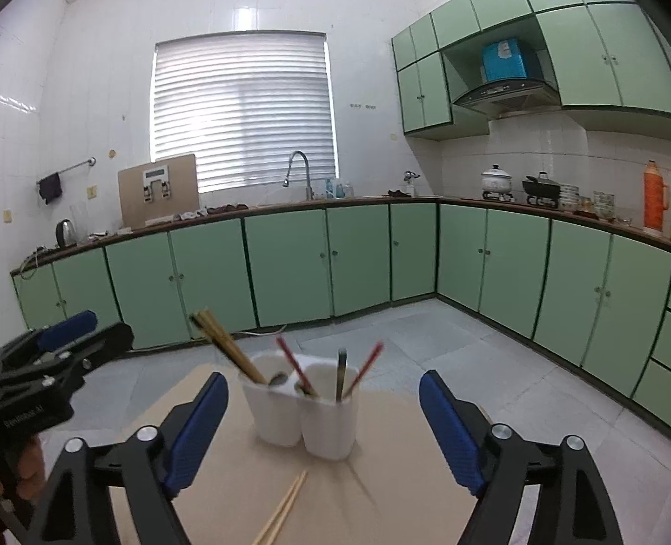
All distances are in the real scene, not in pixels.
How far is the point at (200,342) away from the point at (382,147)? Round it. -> ~7 feet
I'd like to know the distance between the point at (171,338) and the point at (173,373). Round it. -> ~1 foot
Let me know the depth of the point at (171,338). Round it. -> ~5 feet
